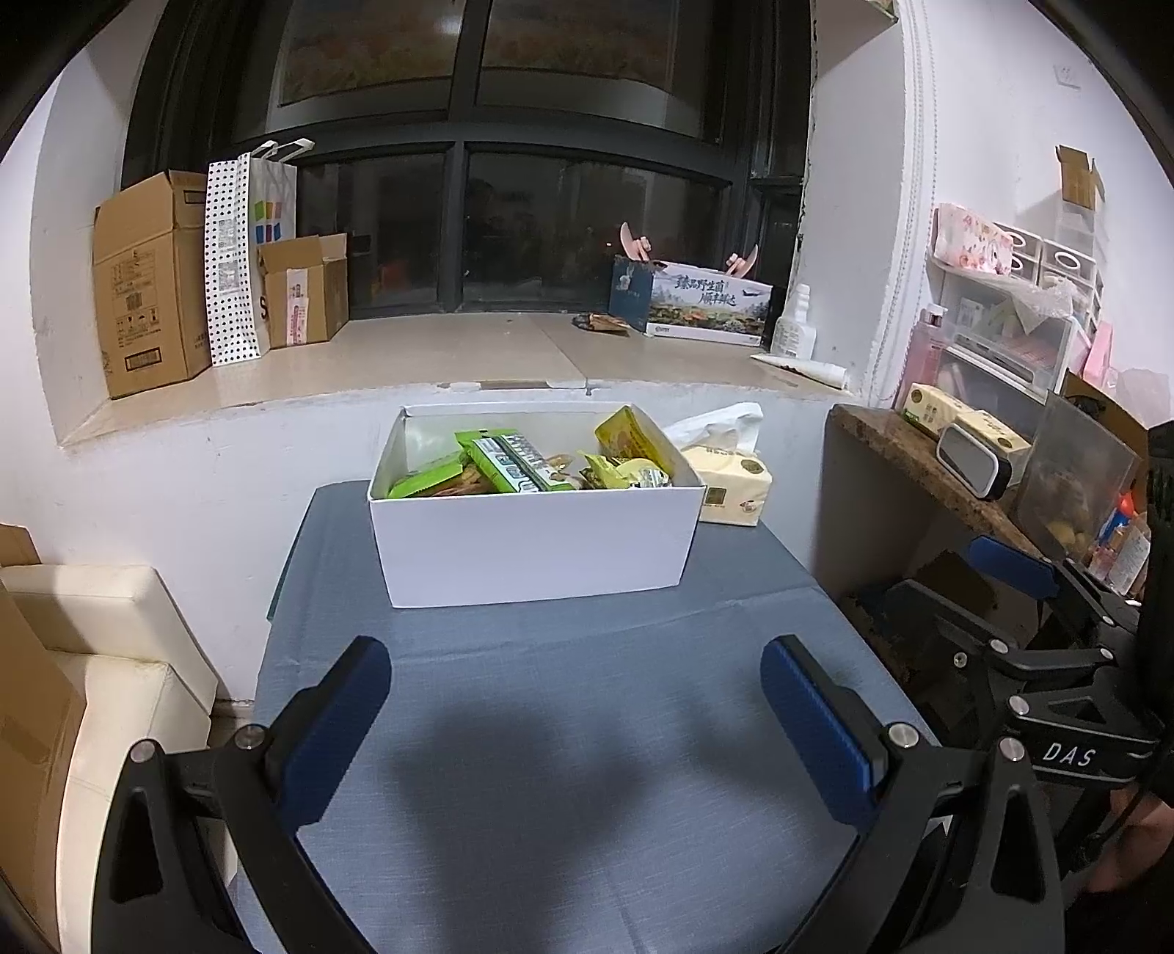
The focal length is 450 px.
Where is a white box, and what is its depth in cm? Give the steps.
Position in the image: (495, 548)
Edge pixels: (369, 508), (704, 493)
Span in the image = √((704 − 369)² + (508 − 493)²) = 335 px
Real span ≈ 27.9 cm
Depth = focal length × real span ÷ span in the image = 450 × 27.9 ÷ 335 = 37.5 cm
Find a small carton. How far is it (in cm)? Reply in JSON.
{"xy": [303, 306], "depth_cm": 66.3}
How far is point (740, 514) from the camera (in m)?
0.54
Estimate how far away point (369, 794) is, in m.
0.24
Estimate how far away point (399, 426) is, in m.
0.47
